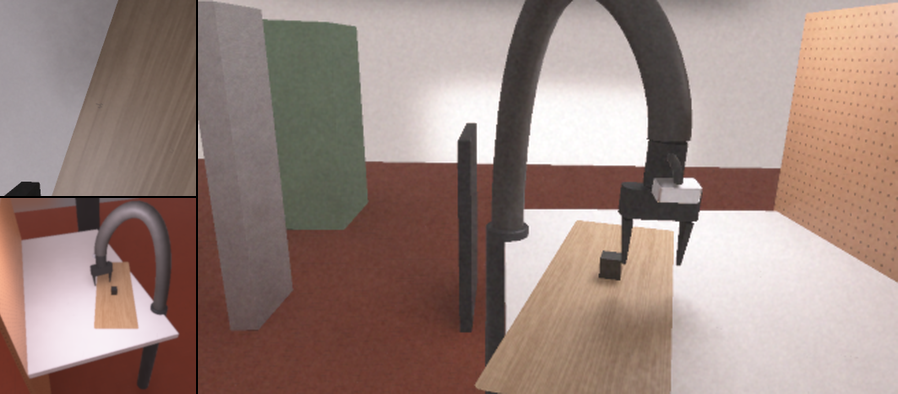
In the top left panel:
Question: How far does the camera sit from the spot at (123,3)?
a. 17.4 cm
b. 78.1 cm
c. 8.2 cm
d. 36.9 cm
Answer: a.

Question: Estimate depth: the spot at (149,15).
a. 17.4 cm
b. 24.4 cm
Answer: a.

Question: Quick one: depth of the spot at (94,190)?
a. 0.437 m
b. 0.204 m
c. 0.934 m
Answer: b.

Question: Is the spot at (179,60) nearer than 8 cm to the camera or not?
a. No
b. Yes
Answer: a.

